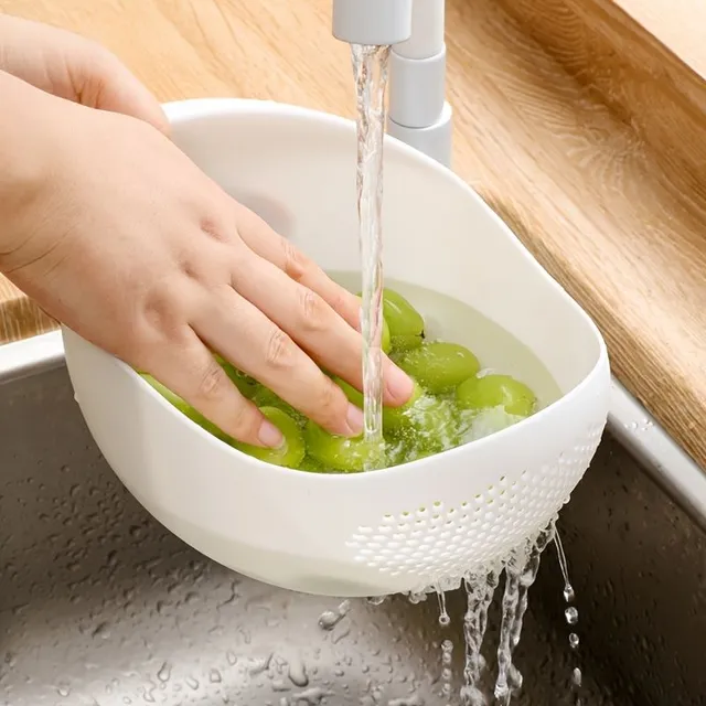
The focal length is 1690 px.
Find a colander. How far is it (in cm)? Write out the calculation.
Location: (385, 501)
Endpoints: (301, 108), (403, 589)
Apparent size = sqrt((403 - 301)**2 + (589 - 108)**2) = 492 px
Real size ~ 20.0 cm
Distance from the camera = focal length * real size / apparent size = 1690 * 20.0 / 492 = 68.7 cm
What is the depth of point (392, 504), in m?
0.649
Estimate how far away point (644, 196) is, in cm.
90.0
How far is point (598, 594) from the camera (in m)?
0.866
